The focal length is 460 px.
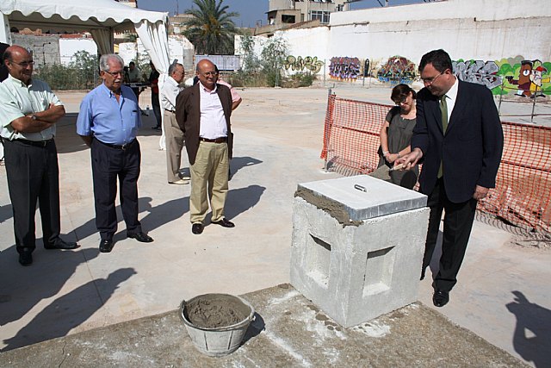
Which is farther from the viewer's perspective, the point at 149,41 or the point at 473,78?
the point at 473,78

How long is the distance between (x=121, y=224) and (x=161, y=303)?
2.09 meters

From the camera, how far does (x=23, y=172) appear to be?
4.29m

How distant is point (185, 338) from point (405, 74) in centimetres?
3698

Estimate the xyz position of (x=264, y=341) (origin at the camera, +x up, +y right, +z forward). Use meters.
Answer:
(-0.96, -0.07, 2.81)

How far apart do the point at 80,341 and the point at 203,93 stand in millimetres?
3048

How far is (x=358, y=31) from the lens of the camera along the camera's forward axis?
132 feet

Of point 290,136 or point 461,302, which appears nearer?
point 461,302

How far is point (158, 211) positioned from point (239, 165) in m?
2.88

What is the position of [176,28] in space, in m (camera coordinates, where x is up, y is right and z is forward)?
(17.78, -11.41, 52.72)

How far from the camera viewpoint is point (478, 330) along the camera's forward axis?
3.62 m

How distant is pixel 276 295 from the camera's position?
11.1 feet

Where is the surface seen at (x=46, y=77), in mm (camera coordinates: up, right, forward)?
(5804, -12527, 25188)

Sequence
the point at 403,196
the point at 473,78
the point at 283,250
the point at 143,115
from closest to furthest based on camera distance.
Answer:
the point at 403,196 < the point at 283,250 < the point at 143,115 < the point at 473,78

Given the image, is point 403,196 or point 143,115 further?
point 143,115

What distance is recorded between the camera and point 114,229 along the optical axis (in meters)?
4.89

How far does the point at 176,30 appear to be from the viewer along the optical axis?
52.7 m

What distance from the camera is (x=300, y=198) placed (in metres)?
3.21

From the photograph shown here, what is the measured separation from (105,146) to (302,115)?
13564 mm

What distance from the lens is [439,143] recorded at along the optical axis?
365cm

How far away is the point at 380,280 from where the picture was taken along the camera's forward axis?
3148 mm

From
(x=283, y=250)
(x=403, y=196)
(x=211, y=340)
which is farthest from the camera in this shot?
(x=283, y=250)

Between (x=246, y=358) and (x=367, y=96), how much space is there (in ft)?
82.8
